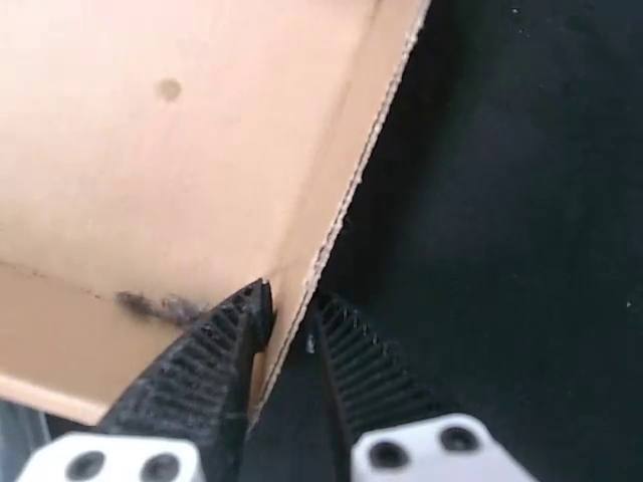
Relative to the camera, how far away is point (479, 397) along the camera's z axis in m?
0.17

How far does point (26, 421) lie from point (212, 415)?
0.354ft

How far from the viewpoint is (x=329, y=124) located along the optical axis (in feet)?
0.52

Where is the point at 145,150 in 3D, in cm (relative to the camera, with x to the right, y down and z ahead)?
(-6.3, -3.1, 15.5)

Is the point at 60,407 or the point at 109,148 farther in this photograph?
the point at 109,148

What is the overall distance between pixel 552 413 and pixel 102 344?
16.1 cm

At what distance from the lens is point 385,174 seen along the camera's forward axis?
0.16 m

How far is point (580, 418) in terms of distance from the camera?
17.5 cm

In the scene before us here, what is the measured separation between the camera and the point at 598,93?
0.553 ft

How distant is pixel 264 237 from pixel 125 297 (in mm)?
53

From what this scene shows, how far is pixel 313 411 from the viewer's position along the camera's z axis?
0.16 meters

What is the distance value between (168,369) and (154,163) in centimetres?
8.4

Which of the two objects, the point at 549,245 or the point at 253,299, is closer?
the point at 253,299

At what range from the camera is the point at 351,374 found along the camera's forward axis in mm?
98

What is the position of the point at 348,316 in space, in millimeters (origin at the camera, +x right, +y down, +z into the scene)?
(5, 20, 119)

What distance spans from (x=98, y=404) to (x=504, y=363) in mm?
136

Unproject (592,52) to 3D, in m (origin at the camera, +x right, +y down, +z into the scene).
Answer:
(0.097, -0.070, 0.167)

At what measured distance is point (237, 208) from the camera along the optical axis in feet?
0.53

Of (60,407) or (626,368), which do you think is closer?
(60,407)

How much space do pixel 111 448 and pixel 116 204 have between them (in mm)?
100

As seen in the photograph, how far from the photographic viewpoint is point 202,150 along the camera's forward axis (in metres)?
0.16
